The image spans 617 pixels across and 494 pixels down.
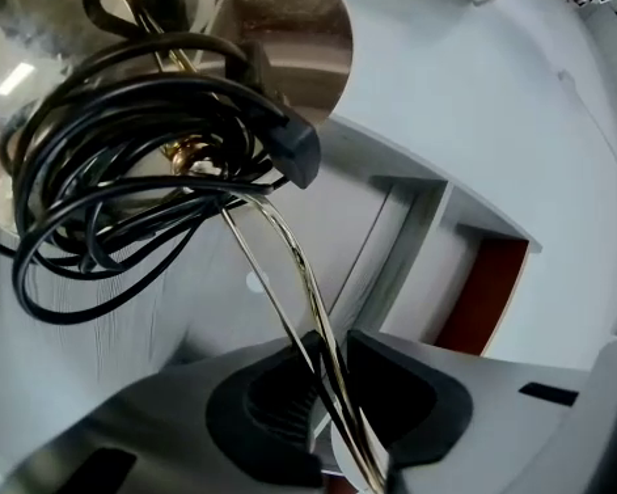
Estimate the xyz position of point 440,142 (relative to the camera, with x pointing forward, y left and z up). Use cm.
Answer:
(29.5, -24.6, 19.8)

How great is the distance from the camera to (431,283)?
15.41 inches

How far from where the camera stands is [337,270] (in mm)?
403

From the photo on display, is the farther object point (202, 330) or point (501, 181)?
point (202, 330)

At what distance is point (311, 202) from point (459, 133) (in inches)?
13.56

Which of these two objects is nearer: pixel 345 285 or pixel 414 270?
pixel 414 270

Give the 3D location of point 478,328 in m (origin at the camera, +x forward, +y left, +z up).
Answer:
(0.290, -0.327, -0.164)

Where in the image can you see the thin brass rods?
(299, 256)

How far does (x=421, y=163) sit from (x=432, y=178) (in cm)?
4.0

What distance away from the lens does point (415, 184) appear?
31.9 cm

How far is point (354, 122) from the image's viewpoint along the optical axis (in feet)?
0.836

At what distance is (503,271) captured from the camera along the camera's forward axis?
0.283 meters

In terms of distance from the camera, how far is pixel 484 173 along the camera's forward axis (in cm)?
30.0

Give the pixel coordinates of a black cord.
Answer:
(118,210)

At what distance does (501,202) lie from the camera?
296mm

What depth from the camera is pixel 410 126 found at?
292mm

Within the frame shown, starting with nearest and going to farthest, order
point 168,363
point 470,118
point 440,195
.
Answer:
point 440,195 → point 470,118 → point 168,363

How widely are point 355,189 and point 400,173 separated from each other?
0.101m

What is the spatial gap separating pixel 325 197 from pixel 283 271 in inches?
7.02
